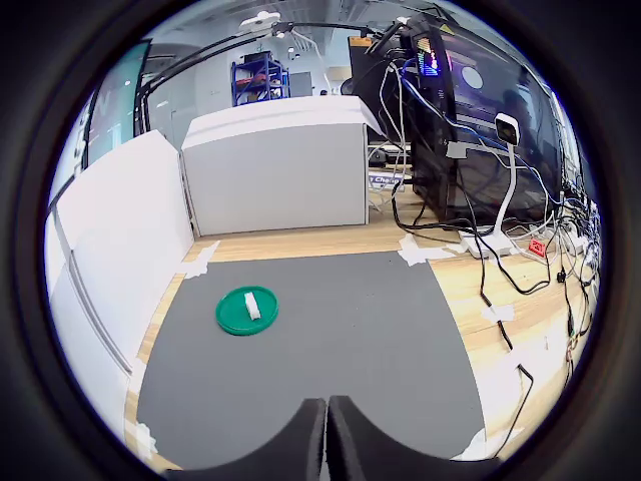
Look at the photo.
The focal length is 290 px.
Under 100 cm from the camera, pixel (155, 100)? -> Nope
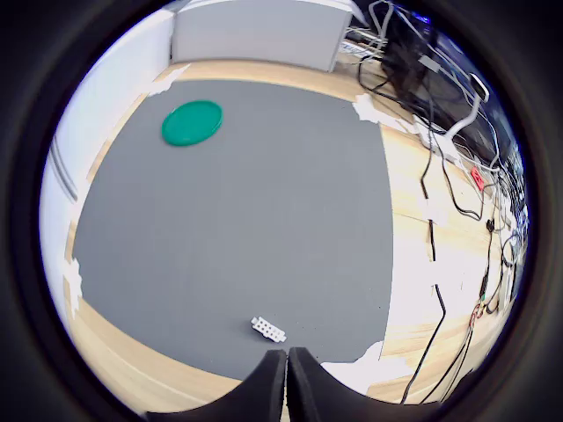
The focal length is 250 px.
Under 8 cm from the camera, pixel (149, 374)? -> Nope
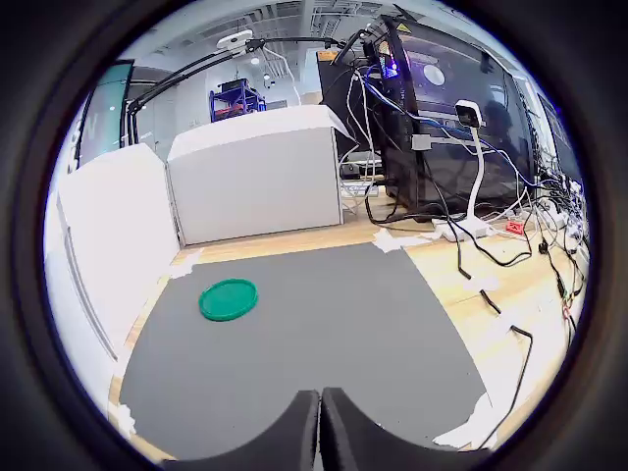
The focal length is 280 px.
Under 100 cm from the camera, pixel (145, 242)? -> Yep
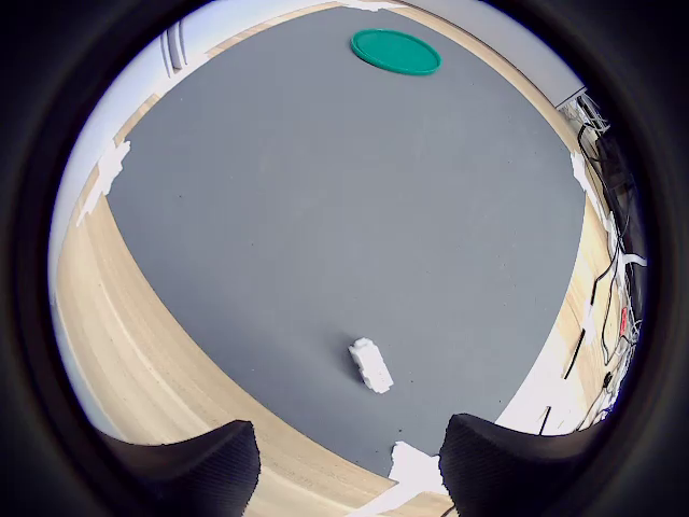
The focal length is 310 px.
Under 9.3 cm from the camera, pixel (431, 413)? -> Nope
